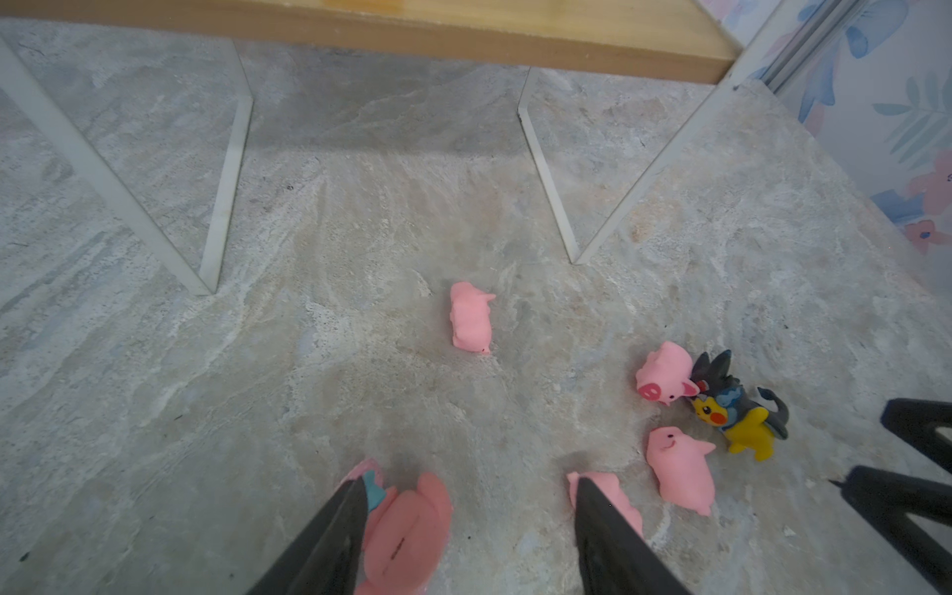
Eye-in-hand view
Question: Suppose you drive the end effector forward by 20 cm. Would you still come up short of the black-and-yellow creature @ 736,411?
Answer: No

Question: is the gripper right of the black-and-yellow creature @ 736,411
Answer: No

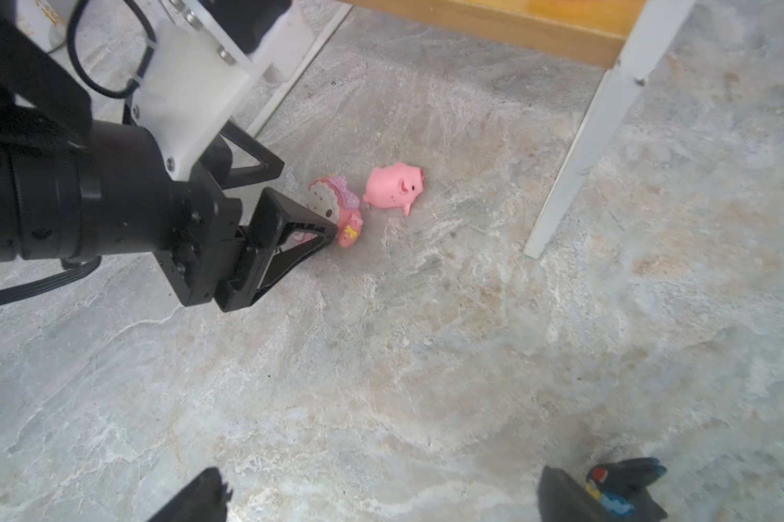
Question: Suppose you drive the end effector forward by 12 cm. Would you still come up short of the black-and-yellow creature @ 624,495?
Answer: No

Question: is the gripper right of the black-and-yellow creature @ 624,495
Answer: No

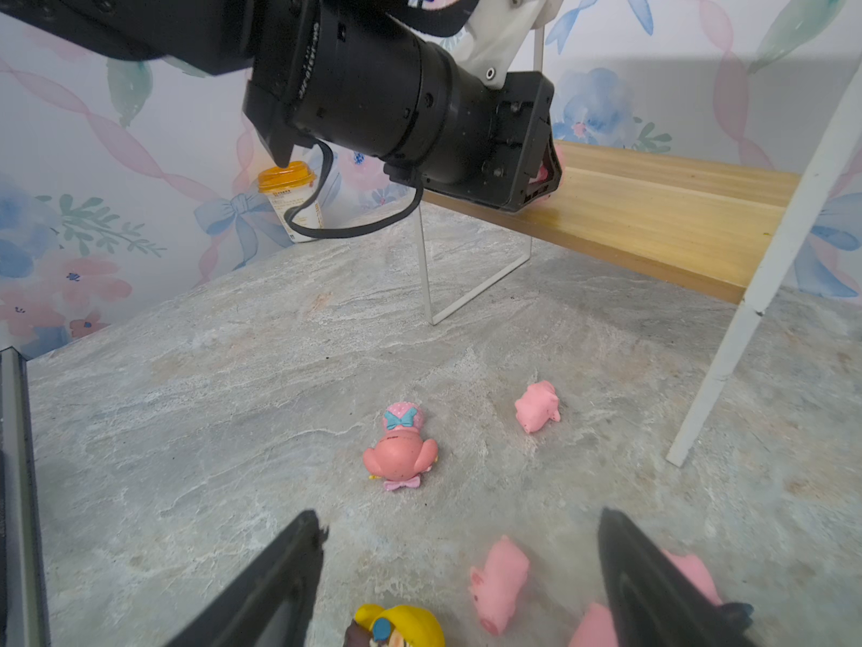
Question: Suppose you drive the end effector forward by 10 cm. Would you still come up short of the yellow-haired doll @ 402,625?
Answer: No

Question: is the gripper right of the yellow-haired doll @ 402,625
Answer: Yes

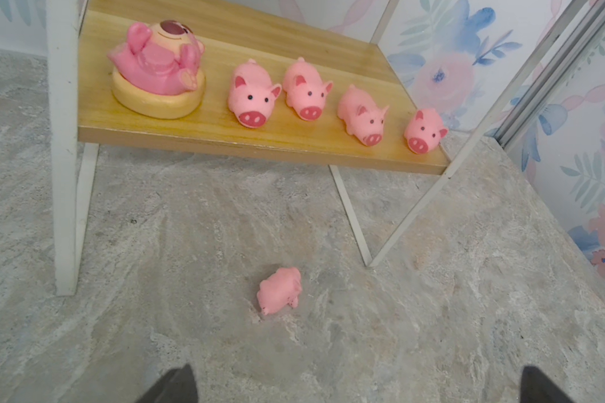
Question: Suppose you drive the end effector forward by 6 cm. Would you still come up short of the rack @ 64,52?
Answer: Yes

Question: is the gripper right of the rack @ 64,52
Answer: Yes

